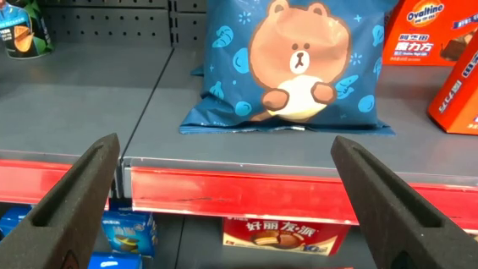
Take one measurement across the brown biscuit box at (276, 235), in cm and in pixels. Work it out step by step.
True size: about 26.7 cm
Edges: (223, 232), (342, 240)
Size in the image = sqrt((342 - 223)^2 + (240 - 232)^2) = 119 px
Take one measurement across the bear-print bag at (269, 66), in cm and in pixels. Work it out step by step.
True size: about 16.6 cm
Edges: (203, 66), (381, 66)
Size in the image = 381 - 203 = 178 px
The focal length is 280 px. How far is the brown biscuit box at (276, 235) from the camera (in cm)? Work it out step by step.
Distance = focal length * true size / size in the image = 280 * 26.7 / 119 = 62.8 cm
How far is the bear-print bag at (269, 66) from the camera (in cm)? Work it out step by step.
Distance = focal length * true size / size in the image = 280 * 16.6 / 178 = 26.1 cm
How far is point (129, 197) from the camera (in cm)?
25.5
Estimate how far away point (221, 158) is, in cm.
25.4
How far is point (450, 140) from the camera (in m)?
0.273
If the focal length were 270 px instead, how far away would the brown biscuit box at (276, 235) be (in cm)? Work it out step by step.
Distance = focal length * true size / size in the image = 270 * 26.7 / 119 = 60.6 cm
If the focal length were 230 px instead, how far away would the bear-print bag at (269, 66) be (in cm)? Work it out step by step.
Distance = focal length * true size / size in the image = 230 * 16.6 / 178 = 21.4 cm
